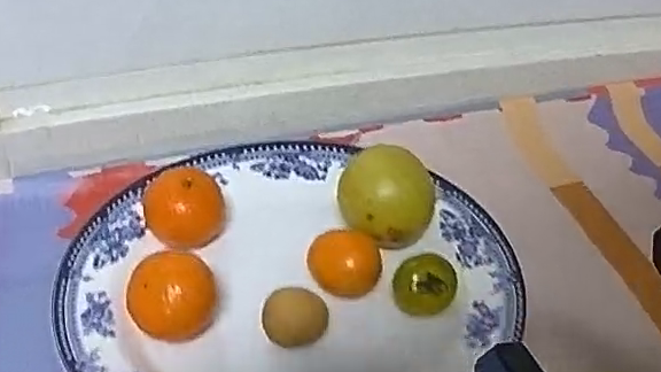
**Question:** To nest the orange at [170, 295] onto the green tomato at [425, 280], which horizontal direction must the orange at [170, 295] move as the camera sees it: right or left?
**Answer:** right

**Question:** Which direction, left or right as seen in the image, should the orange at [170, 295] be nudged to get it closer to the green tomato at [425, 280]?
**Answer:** right

